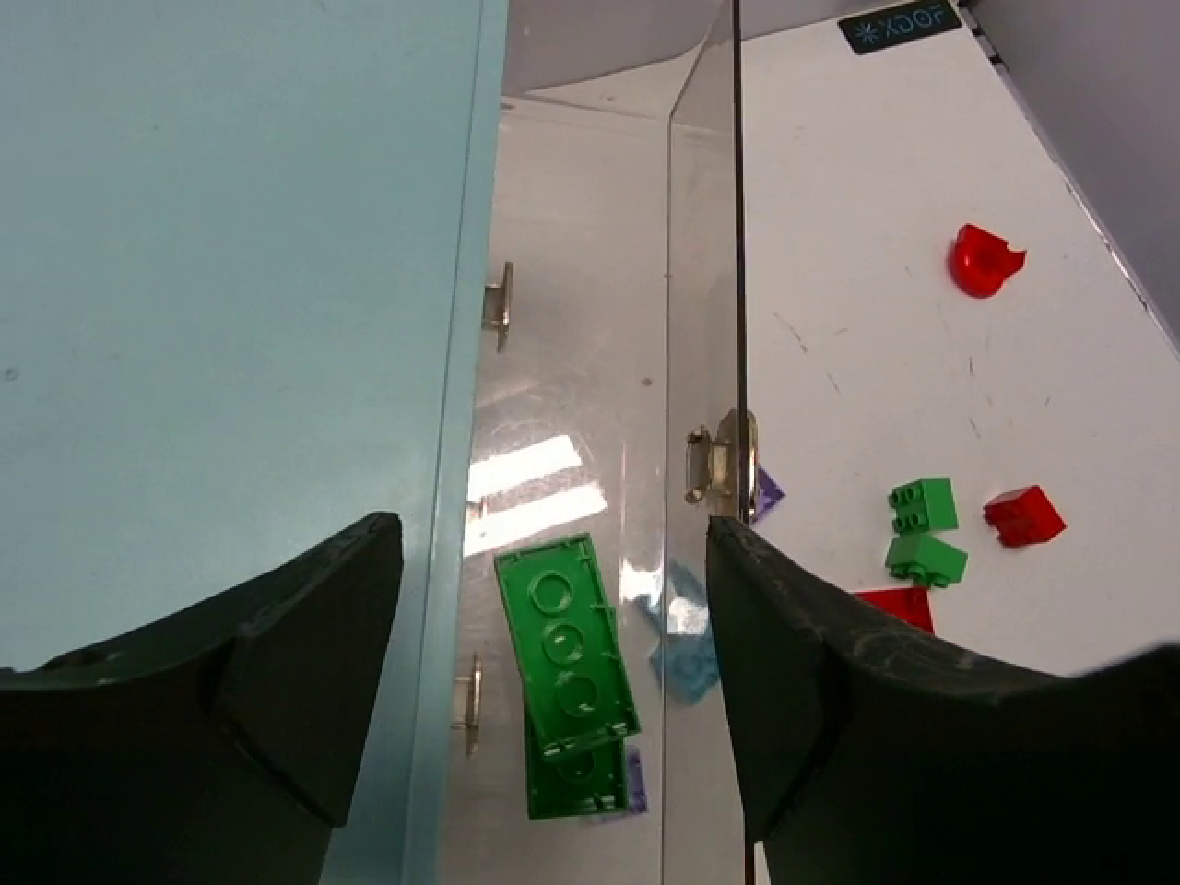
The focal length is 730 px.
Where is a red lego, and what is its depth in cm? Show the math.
Position in the image: (1022, 515)
Edges: (1006, 493), (1040, 543)
Size in pixels = sqrt((1040 - 1006)^2 + (543 - 493)^2) = 60 px
Actual size ≈ 3.6 cm
Depth = focal length * actual size / size in pixels = 730 * 3.6 / 60 = 43.8 cm
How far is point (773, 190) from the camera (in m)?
0.507
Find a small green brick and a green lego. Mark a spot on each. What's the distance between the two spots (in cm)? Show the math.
Small green brick: pixel (924, 506), depth ≈ 43.3 cm
Green lego: pixel (924, 561), depth ≈ 42.3 cm
Offset in the image plane ≈ 3.2 cm
Depth offset = 43.3 - 42.3 = 1.0 cm
Distance = sqrt(offset in the image plane^2 + depth offset^2) = sqrt(3.2^2 + 1.0^2) = 3.4 cm
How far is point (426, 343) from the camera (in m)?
0.193
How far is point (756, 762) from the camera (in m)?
0.107
